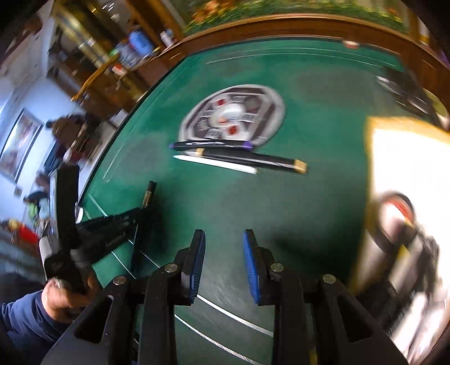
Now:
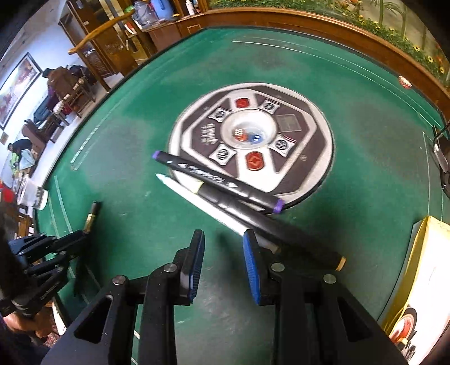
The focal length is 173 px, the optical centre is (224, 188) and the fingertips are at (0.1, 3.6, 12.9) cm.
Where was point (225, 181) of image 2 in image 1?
[217, 143]
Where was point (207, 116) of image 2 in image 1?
[199, 116]
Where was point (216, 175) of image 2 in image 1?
[211, 142]
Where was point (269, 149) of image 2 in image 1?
[241, 121]
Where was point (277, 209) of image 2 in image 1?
[250, 147]
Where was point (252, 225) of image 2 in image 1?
[237, 159]
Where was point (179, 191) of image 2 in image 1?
[190, 159]
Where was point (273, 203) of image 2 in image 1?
[247, 145]
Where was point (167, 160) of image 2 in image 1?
[179, 145]
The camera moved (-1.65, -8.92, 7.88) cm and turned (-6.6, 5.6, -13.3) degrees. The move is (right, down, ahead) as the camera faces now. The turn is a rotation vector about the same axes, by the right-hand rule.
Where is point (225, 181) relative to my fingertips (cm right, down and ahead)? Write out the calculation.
In image 1: (217, 143)
Lens distortion: small
With the camera's turn undone = (217, 143) rotated by (6.6, -5.6, 13.3) degrees = (213, 118)
Parallax in y = 118 - 181 = -63 px
Pixels from centre = 118 - 188 = -70 px
Depth = (focal length * move down - pixels from centre * move ahead) / parallax = (173 * (-8.92) - (-70) * 7.88) / (-63) = (-1543.16 - (-551.6)) / (-63) = -991.56 / (-63) = 15.7 cm
Right of the camera = (x - centre x) * depth / focal length = (225 - 224) * 15.7 / 173 = 0.1 cm
Down from the camera = (y - centre y) * depth / focal length = (181 - 188) * 15.7 / 173 = -0.6 cm
From the fingertips = (right, down, depth) - fingertips = (0.1, -0.6, 15.7) - (0.1, 3.6, 12.9) = (0.0, -4.2, 2.8) cm
Between the fingers? no
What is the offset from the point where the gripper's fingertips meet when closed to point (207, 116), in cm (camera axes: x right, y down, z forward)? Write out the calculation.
In image 1: (199, 116)
Lens distortion: too large to triangulate
Depth by eye: about 20.8 cm
Right of the camera: about -2.2 cm
Down from the camera: about -9.3 cm
From the fingertips = (right, down, depth) - fingertips = (-2.2, -9.3, 20.8) - (0.1, 3.6, 12.9) = (-2.3, -12.9, 7.9) cm
Between the fingers? no
